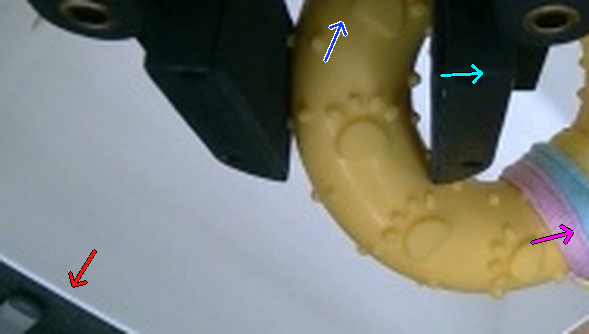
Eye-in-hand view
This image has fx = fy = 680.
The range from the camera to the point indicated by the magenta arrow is 99 mm.
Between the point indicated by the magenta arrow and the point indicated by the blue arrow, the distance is 47 mm.
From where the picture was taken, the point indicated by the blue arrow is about 94 mm away.
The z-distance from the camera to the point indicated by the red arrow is 241 mm.
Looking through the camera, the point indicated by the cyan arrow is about 72 mm away.
